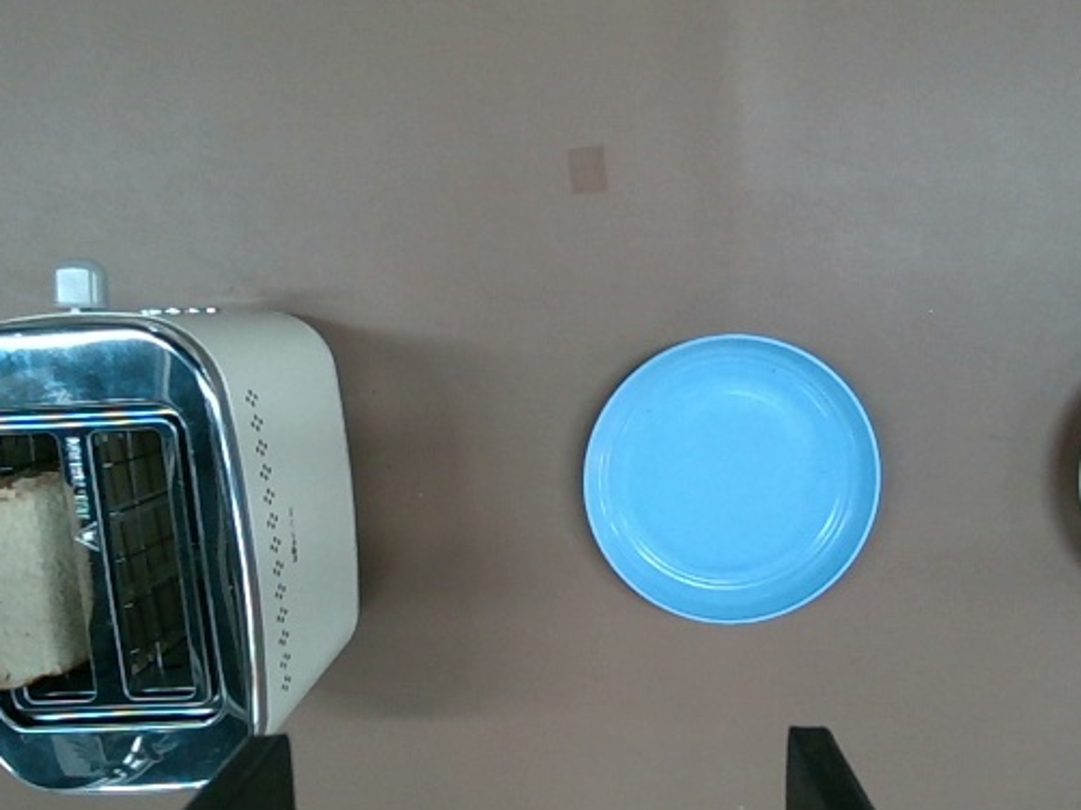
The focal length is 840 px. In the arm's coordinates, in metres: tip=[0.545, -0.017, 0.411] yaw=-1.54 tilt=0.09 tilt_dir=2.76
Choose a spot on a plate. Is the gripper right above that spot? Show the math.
Plate: pixel (733, 451)
Where the gripper would land: (605, 425)
Offset right in the image ~ 0.086 m
Offset up in the image ~ -0.022 m
Image right, in the arm's axes = (cos(yaw), sin(yaw)) = (cos(-1.54), sin(-1.54)) = (0.031, -1.000)
Image up, in the arm's axes = (-sin(yaw), cos(yaw)) = (1.000, 0.031)
Move = offset right * image right + offset up * image up = 0.086 * (0.031, -1.000) + (-0.022) * (1.000, 0.031) = (-0.019, -0.087) m
New position = tip + move = (0.545, -0.017) + (-0.019, -0.087) = (0.526, -0.104) m
Length of the move = sqrt((-0.019)**2 + (-0.087)**2) = 0.089 m
Lined up (within 0.02 m)? 0.089 >= 0.02, so no
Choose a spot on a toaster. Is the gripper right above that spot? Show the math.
Toaster: pixel (188, 423)
Where the gripper would land: (605, 425)
Offset right in the image ~ -0.196 m
Offset up in the image ~ 0.029 m
Image right, in the arm's axes = (cos(yaw), sin(yaw)) = (cos(-1.54), sin(-1.54)) = (0.031, -1.000)
Image up, in the arm's axes = (-sin(yaw), cos(yaw)) = (1.000, 0.031)
Move = offset right * image right + offset up * image up = -0.196 * (0.031, -1.000) + 0.029 * (1.000, 0.031) = (0.023, 0.197) m
New position = tip + move = (0.545, -0.017) + (0.023, 0.197) = (0.568, 0.180) m
Length of the move = sqrt(0.023**2 + 0.197**2) = 0.198 m
Lined up (within 0.02 m)? 0.198 >= 0.02, so no
